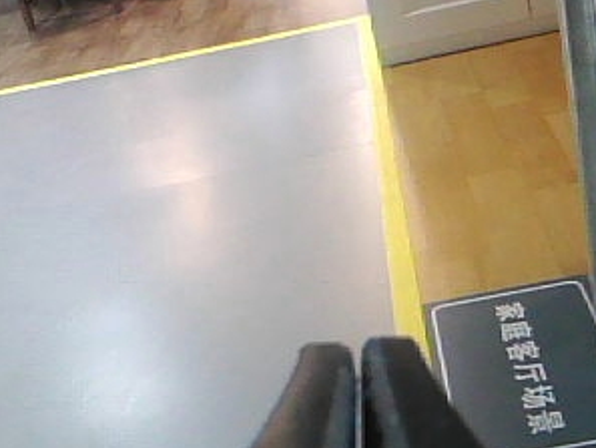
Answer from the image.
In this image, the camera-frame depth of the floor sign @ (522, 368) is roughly 1.60 meters.
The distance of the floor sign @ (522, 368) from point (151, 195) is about 1.29 meters.
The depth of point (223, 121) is 2.98 meters.
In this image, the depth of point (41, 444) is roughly 1.79 meters.
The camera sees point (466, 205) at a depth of 2.11 meters.
